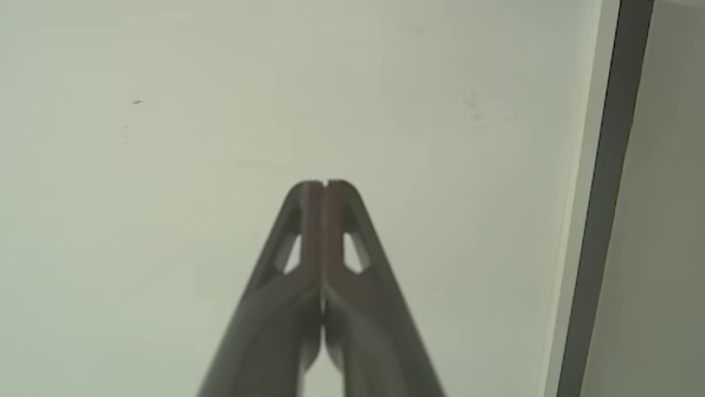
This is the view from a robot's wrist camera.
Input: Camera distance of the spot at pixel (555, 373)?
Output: About 33.5 inches from the camera.
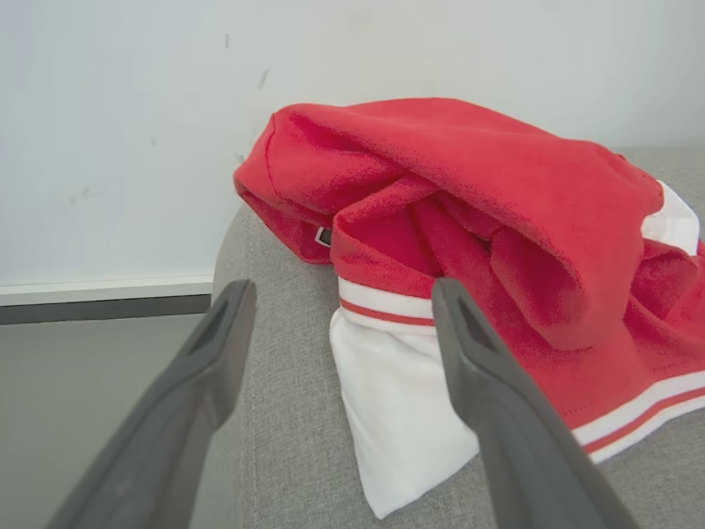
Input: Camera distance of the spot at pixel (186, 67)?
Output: About 16.5 inches from the camera.
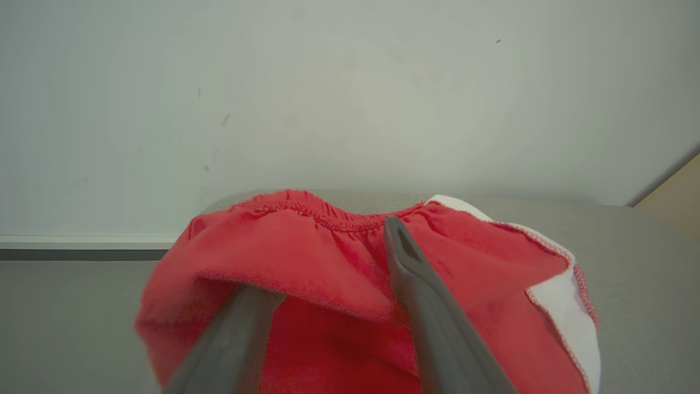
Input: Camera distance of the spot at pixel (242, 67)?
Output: About 12.4 inches from the camera.
